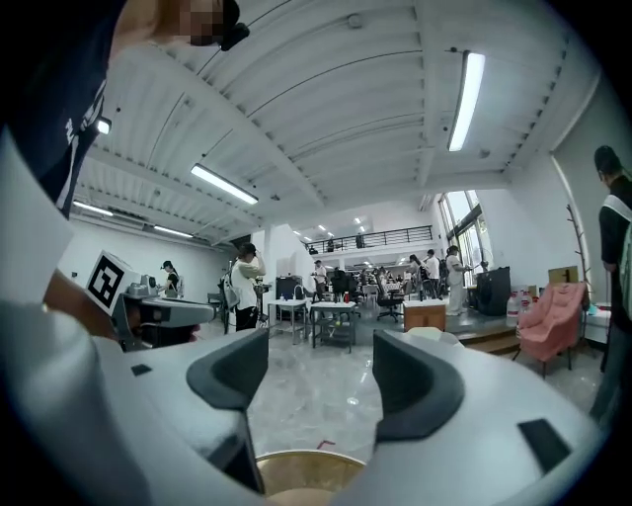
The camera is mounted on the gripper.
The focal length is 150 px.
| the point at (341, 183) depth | 257cm |
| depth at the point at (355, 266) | 540cm |
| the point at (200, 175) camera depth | 161cm |
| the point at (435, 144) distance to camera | 136cm |
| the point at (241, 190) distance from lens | 211cm |
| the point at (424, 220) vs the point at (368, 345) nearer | the point at (368, 345) |
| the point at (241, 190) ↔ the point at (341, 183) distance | 172cm |
